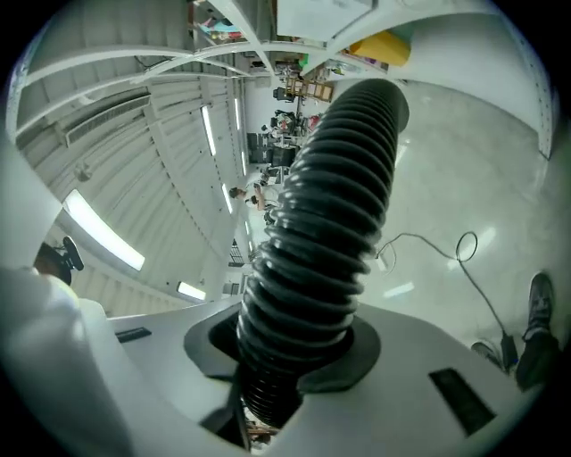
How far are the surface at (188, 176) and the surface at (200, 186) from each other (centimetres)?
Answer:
66.0 cm
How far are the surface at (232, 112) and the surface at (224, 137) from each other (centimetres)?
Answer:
103.1 cm
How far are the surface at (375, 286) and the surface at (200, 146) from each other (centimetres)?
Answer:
448.6 cm
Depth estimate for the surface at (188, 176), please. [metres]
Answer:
2.833 m
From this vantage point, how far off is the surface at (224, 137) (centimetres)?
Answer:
421.2 cm
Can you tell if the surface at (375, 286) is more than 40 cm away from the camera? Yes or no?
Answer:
Yes
